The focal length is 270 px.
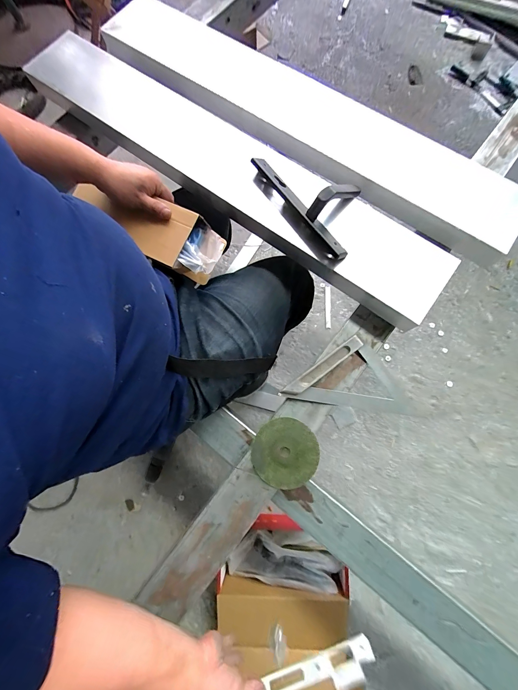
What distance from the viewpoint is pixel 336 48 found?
4.029 feet

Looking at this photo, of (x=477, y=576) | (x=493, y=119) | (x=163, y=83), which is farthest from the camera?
(x=493, y=119)

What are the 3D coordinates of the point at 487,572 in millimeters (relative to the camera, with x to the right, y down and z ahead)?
(661, 656, 782)

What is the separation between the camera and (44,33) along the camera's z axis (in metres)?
1.310

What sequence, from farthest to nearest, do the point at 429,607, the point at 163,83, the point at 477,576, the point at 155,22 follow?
the point at 477,576 → the point at 155,22 → the point at 163,83 → the point at 429,607

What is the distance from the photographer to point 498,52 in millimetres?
1274

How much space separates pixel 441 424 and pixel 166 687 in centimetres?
90.3

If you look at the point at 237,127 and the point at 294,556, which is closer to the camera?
the point at 237,127

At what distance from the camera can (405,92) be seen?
4.038 feet

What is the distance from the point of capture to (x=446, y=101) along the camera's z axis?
1173 mm

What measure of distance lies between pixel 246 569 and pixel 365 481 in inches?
16.69

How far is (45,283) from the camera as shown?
209mm

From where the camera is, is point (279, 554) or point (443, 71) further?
point (443, 71)

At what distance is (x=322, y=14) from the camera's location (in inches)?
51.84

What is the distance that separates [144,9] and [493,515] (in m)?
1.632

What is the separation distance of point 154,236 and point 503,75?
1910 millimetres

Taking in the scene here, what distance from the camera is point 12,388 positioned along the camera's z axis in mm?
164

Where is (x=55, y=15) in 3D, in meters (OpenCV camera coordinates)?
(-0.951, -1.548, 1.264)

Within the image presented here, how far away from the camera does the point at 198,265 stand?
1.468ft

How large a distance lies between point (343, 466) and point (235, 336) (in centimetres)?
63.3

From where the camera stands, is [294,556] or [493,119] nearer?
[294,556]

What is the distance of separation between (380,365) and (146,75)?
77.7 cm

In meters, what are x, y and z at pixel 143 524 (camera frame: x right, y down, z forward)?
(-0.353, 0.548, 0.830)
